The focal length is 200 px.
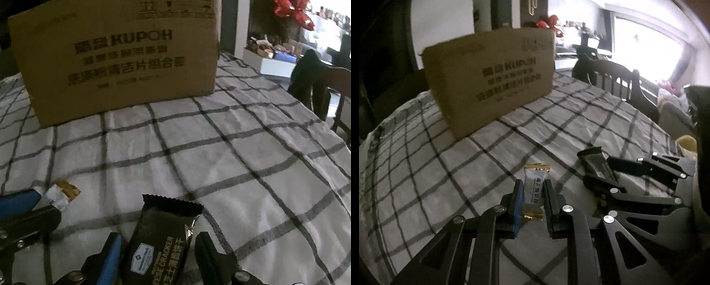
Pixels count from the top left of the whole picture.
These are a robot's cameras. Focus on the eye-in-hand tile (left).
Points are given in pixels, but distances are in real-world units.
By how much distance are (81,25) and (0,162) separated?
17.8cm

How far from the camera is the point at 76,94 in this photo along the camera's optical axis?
209 mm

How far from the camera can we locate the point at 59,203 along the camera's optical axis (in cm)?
11.7

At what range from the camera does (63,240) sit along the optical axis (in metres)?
0.113

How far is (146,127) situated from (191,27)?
0.125 m

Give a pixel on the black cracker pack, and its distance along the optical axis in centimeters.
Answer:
[161, 259], 9.9 centimeters

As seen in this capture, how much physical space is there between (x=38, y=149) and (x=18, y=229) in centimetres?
13.7

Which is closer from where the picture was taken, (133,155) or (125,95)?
(133,155)

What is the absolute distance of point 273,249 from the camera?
11.2 cm

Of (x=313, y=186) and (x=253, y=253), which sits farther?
(x=313, y=186)

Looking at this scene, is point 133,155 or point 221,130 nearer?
point 133,155

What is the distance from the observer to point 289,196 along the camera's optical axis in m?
0.146

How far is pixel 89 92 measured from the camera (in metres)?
0.215

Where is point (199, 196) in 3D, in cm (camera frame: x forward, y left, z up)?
(14.6, -1.8, -3.9)

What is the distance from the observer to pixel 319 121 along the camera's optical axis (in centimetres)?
23.6

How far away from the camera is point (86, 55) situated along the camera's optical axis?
188 millimetres

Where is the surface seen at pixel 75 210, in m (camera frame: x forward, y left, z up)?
(0.132, 0.074, -0.048)

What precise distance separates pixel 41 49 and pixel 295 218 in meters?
0.276
